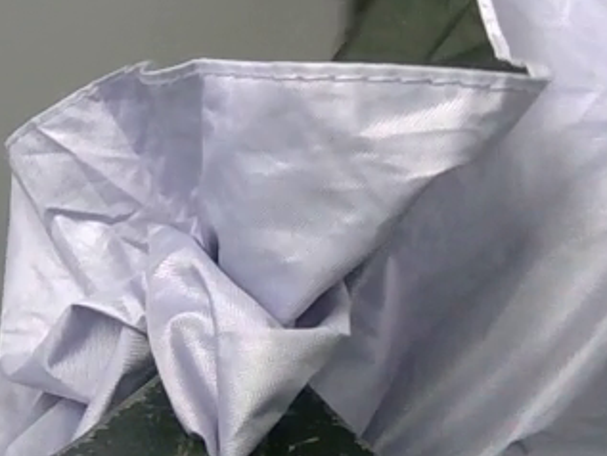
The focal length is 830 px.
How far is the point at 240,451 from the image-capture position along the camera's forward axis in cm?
8.4

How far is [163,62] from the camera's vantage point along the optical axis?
0.719 meters

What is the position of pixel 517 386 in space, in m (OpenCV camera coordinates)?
(0.032, 0.024, 0.125)

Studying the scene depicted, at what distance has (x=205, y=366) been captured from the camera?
0.296 feet

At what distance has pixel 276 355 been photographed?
0.087 metres

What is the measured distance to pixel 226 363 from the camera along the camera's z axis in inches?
3.48

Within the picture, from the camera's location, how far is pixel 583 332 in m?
0.126

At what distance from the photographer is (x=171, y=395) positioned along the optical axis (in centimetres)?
9.6

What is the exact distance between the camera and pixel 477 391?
125 millimetres

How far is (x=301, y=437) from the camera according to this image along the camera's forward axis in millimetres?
87
